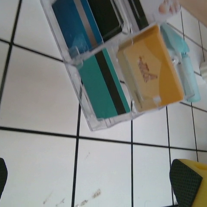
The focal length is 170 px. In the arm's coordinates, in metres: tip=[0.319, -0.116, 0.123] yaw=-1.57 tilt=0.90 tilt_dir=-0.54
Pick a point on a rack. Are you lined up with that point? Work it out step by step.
Rack: pixel (112, 64)
Going straight down, the gripper lands at: (30, 159)
Gap right in the picture ≈ 0.074 m
Gap up in the picture ≈ 0.112 m
Picture right, in the arm's axes = (cos(yaw), sin(yaw)) = (cos(-1.57), sin(-1.57)) = (0.001, -1.000)
Picture up, in the arm's axes = (-sin(yaw), cos(yaw)) = (1.000, 0.001)
Move = gap right × picture right + gap up × picture up = 0.074 × (0.001, -1.000) + 0.112 × (1.000, 0.001) = (0.112, -0.074) m
Target = tip + move = (0.319, -0.116) + (0.112, -0.074) = (0.431, -0.190) m
Distance to move = √(0.112² + (-0.074)²) = 0.134 m
Lined up (within 0.02 m)? 0.134 ≥ 0.02, so no
